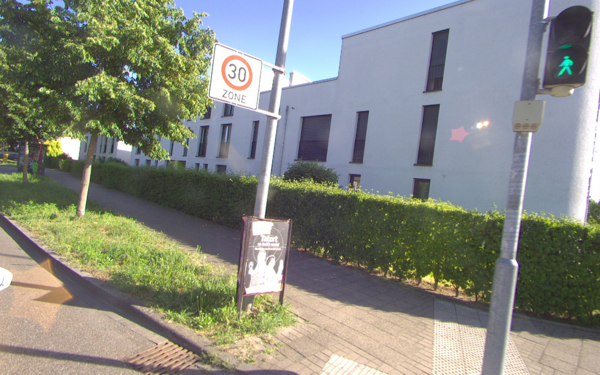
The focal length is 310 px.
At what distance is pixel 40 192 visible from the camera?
1226cm

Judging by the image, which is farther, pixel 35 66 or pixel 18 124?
pixel 18 124

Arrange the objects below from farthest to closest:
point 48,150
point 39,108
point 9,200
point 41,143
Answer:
point 48,150, point 41,143, point 39,108, point 9,200

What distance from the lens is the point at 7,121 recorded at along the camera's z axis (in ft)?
44.5

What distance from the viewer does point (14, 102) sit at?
548 inches

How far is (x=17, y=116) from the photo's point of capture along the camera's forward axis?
13.1 metres

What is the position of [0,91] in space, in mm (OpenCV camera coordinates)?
(-13163, -4385, 13487)

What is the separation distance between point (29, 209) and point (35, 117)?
27.5 feet

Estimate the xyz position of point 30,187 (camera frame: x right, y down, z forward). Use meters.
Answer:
(-12.16, -0.39, 13.83)

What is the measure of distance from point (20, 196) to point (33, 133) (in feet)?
18.6

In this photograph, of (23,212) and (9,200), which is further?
(9,200)

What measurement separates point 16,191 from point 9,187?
2131 millimetres

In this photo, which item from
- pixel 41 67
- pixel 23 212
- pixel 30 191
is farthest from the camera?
pixel 30 191

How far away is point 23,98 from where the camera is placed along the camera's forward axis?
14833mm

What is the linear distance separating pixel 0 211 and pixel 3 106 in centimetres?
846

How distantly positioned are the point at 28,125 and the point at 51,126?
3.02 feet

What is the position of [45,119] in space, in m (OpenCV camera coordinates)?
(-11.81, -3.38, 14.22)

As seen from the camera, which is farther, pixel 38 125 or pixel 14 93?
pixel 38 125

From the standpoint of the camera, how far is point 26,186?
13698mm

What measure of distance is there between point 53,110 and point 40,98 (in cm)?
92

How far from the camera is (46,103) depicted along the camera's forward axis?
13.6 metres

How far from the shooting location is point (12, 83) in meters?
13.7

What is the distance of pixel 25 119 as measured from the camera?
13.7m
